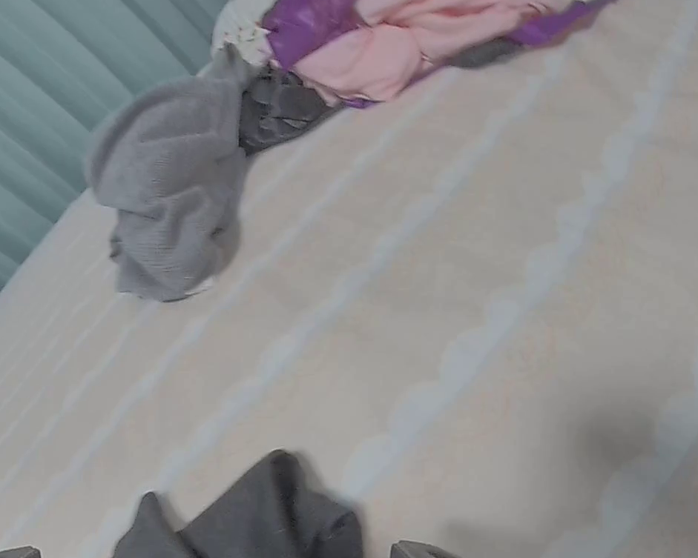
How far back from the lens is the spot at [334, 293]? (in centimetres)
Roughly 21.0 centimetres from the viewpoint.

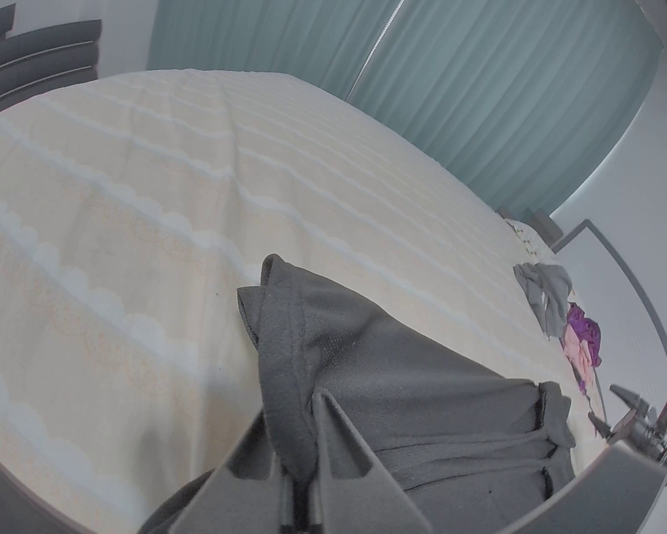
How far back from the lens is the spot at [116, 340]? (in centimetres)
Roughly 7.9 centimetres from the viewpoint.

